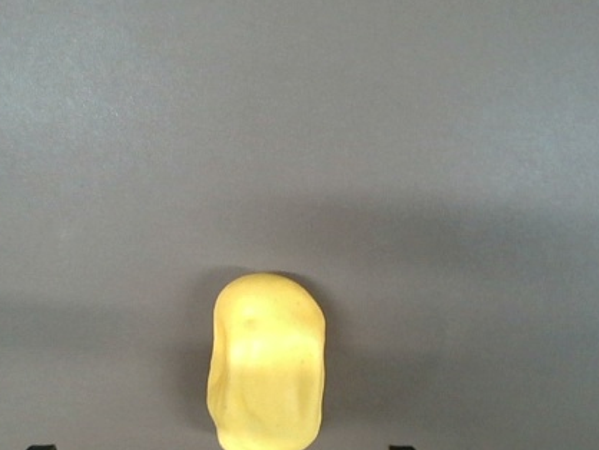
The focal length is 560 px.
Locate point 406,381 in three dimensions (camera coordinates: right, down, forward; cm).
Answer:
(5.6, 8.3, 29.2)

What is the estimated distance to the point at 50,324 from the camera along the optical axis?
10.86 inches

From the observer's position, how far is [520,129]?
282mm

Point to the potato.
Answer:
[267,367]

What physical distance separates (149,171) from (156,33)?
64mm

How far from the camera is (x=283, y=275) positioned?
281 mm

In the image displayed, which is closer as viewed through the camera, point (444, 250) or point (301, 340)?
point (301, 340)

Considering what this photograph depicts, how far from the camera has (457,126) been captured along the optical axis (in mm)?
280

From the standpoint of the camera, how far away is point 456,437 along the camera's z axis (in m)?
0.298

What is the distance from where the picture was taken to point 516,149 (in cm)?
28.3

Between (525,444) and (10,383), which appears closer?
(10,383)

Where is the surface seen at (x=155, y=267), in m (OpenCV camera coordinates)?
(-0.073, 0.021, 0.276)

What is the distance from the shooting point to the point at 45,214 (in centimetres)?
27.0

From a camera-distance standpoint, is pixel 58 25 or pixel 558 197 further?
pixel 558 197

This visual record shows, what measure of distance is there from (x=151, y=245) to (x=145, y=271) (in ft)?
0.045

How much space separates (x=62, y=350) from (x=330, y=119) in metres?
0.180

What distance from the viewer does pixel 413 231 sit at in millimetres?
284

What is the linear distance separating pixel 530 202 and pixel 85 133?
22.2 centimetres
